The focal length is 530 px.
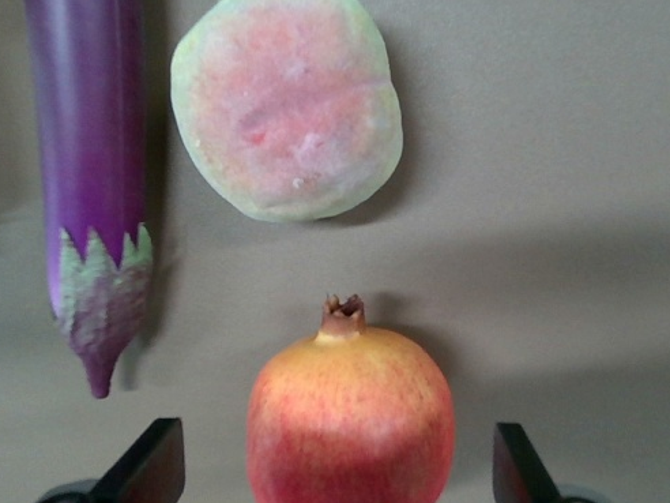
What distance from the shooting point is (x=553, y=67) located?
0.624ft

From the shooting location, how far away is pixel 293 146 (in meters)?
0.153

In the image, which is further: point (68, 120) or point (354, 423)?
point (68, 120)

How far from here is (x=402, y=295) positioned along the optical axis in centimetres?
21.9

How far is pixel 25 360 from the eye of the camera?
27.3cm

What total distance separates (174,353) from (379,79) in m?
0.160

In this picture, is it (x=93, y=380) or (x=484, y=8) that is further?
(x=93, y=380)

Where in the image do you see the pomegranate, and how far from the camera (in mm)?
(350, 440), 161 mm

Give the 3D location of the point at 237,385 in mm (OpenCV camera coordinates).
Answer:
(-44, 61, 246)

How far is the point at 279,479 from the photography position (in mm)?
168

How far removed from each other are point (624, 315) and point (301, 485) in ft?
0.447

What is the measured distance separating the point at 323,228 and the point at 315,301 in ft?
0.106

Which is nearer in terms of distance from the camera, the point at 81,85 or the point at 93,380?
the point at 81,85

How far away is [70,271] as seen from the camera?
215mm

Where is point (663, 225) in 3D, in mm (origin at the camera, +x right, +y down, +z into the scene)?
(125, -10, 189)

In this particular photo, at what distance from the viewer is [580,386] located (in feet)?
0.678

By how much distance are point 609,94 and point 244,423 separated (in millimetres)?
208

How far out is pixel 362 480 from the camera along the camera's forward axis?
0.524ft
